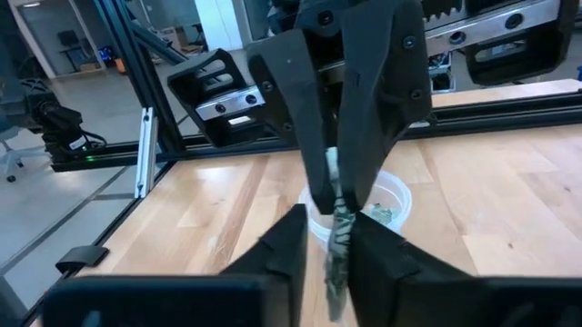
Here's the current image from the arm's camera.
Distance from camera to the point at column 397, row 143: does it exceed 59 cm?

No

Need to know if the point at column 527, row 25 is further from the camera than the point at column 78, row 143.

No

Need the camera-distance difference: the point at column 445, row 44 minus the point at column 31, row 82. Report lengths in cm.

-39.1

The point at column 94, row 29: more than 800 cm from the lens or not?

No

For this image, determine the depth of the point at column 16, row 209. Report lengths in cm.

231.5

